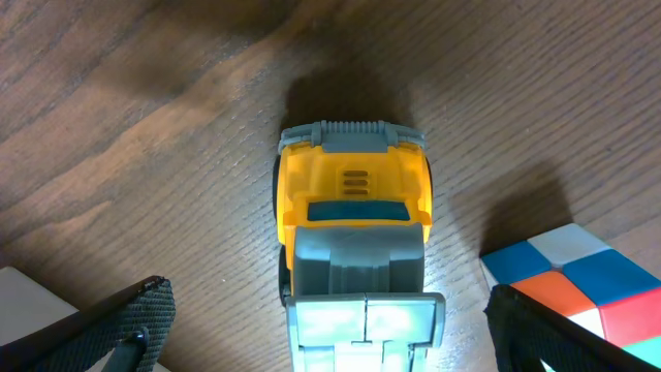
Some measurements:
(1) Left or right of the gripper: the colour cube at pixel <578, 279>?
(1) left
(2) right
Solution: 2
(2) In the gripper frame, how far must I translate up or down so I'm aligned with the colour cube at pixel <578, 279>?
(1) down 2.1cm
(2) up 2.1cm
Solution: 1
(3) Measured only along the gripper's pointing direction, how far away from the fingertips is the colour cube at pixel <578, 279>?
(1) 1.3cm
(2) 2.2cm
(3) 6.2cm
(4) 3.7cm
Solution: 4
